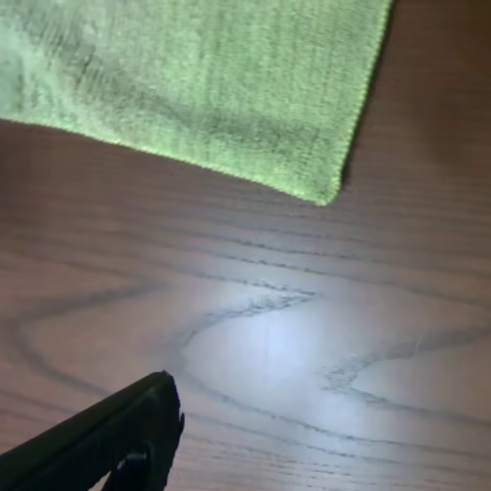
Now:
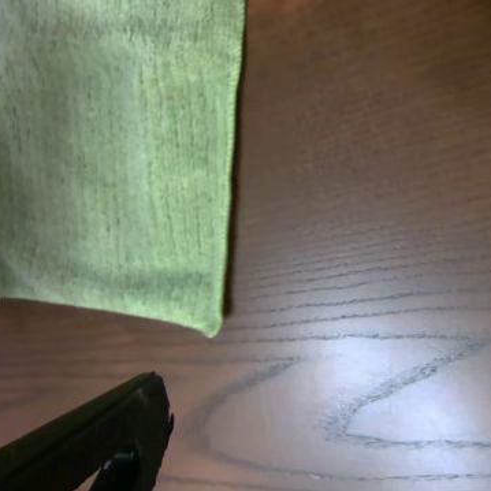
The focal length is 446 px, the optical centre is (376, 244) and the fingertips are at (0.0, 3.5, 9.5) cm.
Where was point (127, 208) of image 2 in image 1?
[236, 30]
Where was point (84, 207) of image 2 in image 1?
[173, 21]
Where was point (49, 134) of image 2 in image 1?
out of view
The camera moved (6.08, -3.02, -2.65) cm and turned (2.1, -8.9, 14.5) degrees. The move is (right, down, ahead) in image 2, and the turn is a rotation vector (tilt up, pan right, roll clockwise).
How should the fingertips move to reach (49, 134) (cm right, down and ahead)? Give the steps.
Match in image 1: out of view, so can't triangulate
Depth by eye ≈ 25.4 cm
Right of the camera ≈ -18.9 cm
Down from the camera ≈ -6.3 cm
From the fingertips = (right, down, depth) - fingertips = (-18.9, -6.3, 25.4) - (0.0, 3.5, 9.5) = (-18.9, -9.8, 15.9) cm
Between the fingers? no
